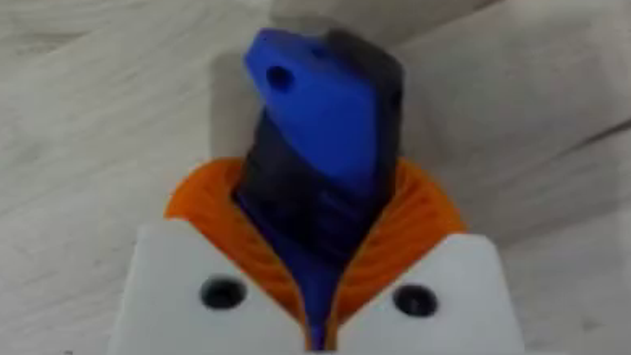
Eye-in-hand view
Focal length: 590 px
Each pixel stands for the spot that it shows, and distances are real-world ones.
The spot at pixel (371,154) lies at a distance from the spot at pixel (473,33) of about 5.5 centimetres.
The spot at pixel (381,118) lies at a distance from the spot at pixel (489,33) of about 5.2 centimetres.
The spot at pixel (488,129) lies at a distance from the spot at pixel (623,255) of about 8.4 centimetres.
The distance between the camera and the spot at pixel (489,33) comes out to 18.3 centimetres.
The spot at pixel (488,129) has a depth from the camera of 20.3 centimetres.
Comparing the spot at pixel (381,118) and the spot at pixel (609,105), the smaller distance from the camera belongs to the spot at pixel (381,118).
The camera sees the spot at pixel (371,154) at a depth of 16.2 centimetres.
